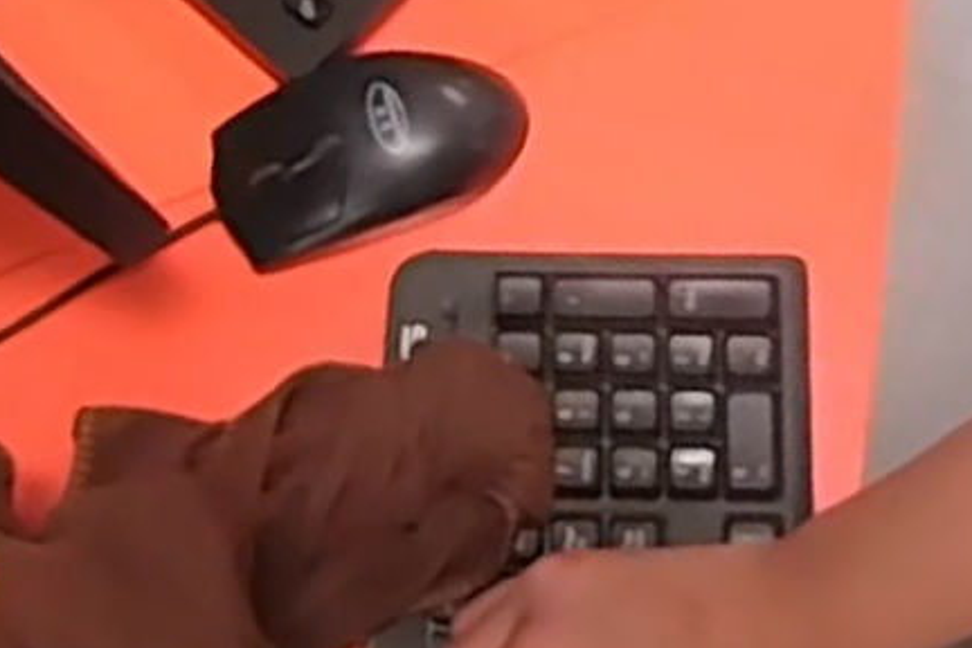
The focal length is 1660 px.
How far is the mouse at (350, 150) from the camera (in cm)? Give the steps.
Edges: (213, 205), (516, 91)
Physical span ≈ 11.0 cm
Span in pixels = sqrt((516 - 213)^2 + (205 - 91)^2) = 324 px
Depth = focal length * physical span / span in pixels = 1660 * 11.0 / 324 = 56.4 cm
